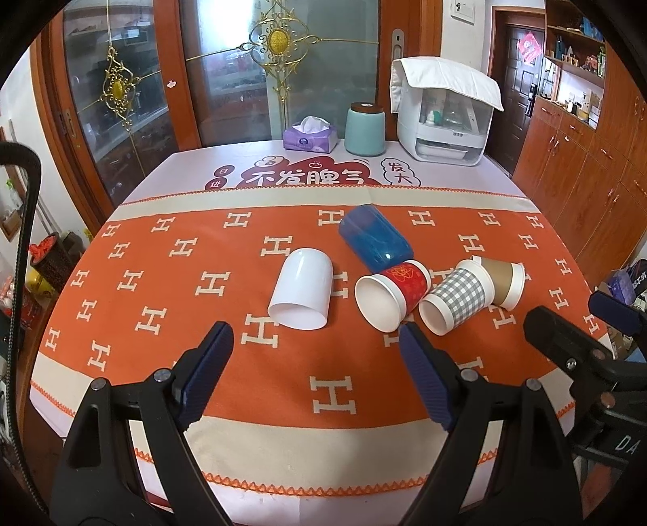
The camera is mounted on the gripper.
Operator: Range to the surface at (265, 255)? Answer in a sentence.
Robot: I'd estimate 39.4 cm.
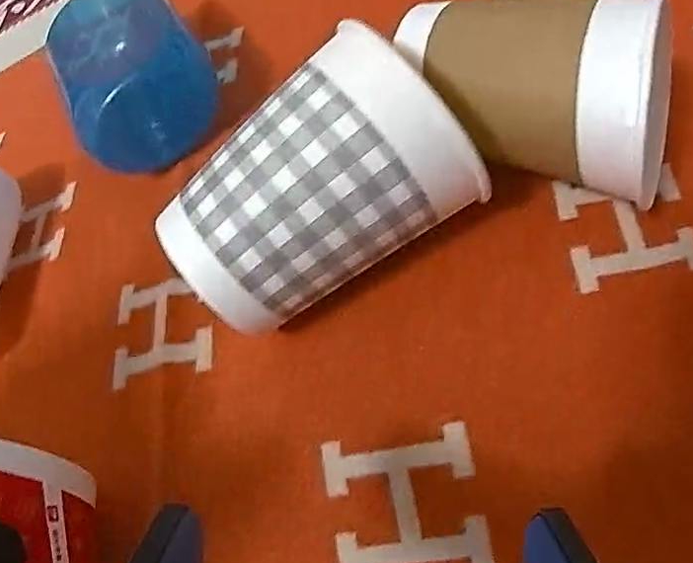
Operator: Range to the surface at (326, 144)? Answer in a sentence.
Robot: I'd estimate 16.6 cm.
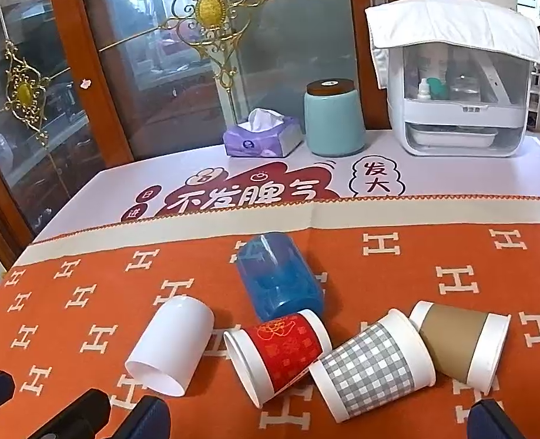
Operator: Range to the surface at (250, 173)? Answer in a sentence.
Robot: I'd estimate 70.9 cm.
